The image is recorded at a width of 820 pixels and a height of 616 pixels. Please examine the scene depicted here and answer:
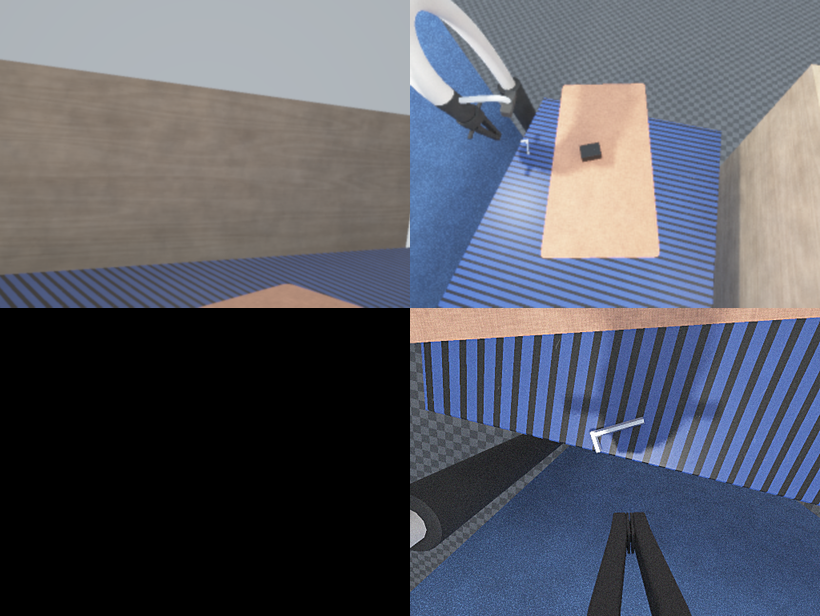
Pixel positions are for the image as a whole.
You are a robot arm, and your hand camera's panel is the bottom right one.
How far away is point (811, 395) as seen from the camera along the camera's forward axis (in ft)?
0.716

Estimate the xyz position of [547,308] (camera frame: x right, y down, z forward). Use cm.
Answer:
(-6.4, -14.5, 21.5)

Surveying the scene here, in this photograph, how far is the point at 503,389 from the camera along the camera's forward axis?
244 millimetres

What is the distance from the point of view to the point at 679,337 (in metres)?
0.213

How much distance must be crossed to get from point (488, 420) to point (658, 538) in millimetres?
456

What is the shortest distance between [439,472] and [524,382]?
0.738 feet

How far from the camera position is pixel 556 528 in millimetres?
510

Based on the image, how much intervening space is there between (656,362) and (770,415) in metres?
0.126

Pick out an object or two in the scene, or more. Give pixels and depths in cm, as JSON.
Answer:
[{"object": "hex key", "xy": [612, 430], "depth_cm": 24.1}]

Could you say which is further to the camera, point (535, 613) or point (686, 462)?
point (535, 613)

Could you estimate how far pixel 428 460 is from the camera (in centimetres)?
133.0

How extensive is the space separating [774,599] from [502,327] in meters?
0.636

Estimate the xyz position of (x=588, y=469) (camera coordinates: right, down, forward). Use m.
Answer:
(-0.099, 0.026, 0.861)

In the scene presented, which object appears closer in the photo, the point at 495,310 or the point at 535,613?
the point at 495,310

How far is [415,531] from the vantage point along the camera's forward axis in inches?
10.91

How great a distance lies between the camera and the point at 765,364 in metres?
0.213

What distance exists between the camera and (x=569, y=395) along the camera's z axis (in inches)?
9.45

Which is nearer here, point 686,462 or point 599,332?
point 599,332
